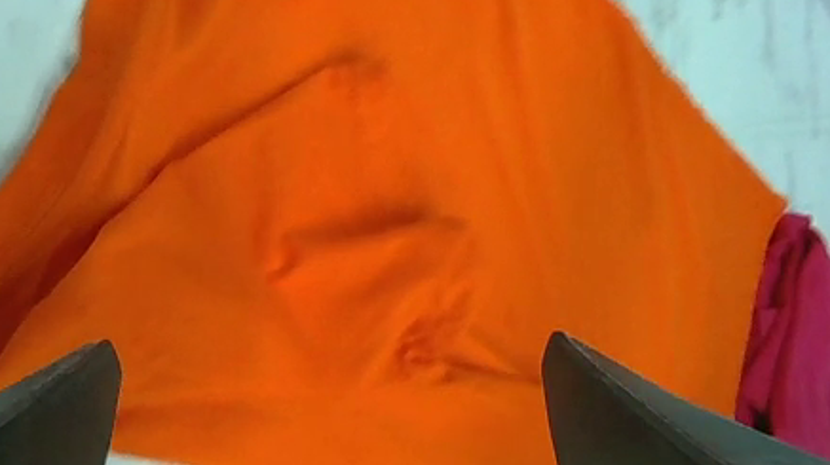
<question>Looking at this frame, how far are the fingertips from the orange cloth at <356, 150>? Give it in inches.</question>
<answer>8.4</answer>
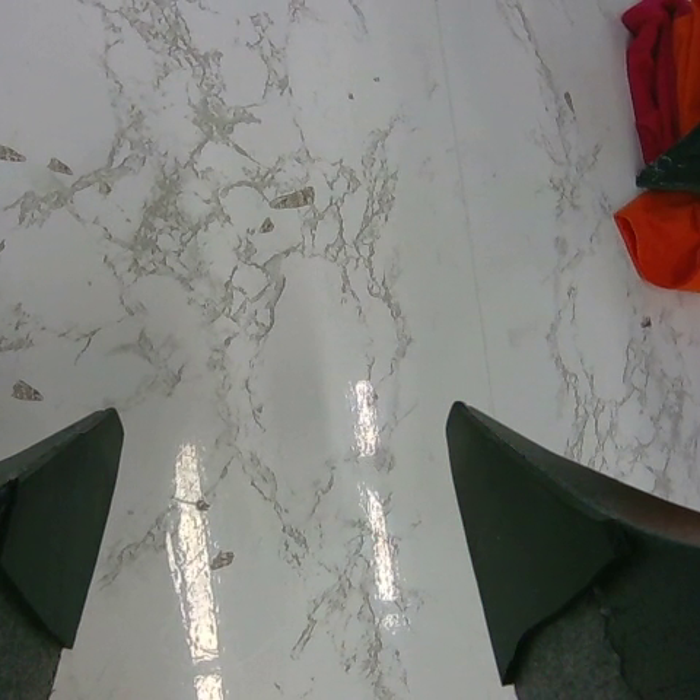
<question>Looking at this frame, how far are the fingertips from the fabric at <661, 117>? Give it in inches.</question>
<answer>16.4</answer>
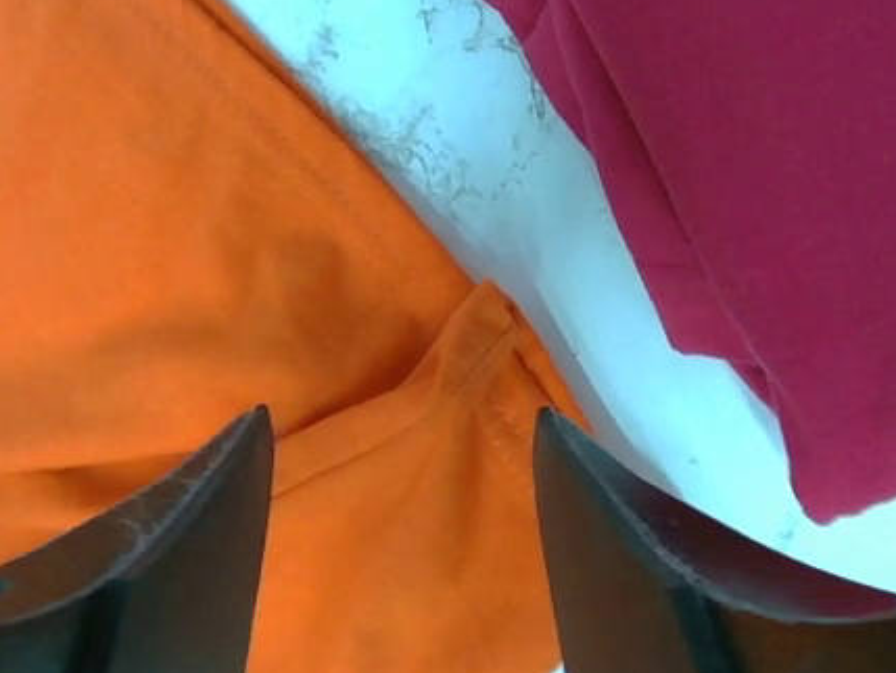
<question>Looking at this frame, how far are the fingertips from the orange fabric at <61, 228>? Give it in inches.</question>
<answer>5.6</answer>
